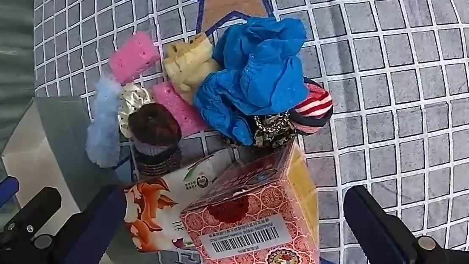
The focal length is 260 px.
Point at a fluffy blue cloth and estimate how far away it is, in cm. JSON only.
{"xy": [260, 79], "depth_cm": 20.6}
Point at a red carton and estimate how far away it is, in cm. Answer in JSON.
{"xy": [253, 227], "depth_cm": 15.4}
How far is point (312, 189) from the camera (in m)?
0.25
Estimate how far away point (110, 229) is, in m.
0.09
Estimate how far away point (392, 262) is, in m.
0.06
